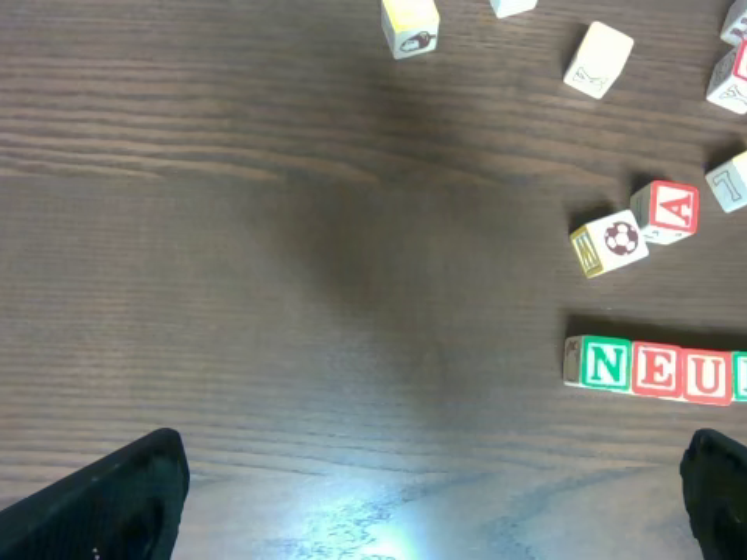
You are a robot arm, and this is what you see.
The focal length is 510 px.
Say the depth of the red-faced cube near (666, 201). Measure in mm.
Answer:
306
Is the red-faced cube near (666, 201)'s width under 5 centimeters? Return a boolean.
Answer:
True
